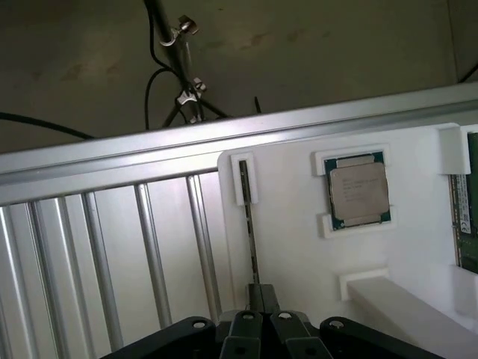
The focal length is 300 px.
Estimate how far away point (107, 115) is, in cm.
104.0
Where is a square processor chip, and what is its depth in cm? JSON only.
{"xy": [355, 177], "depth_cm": 21.1}
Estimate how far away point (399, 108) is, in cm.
23.5
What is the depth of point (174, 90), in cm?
105.3
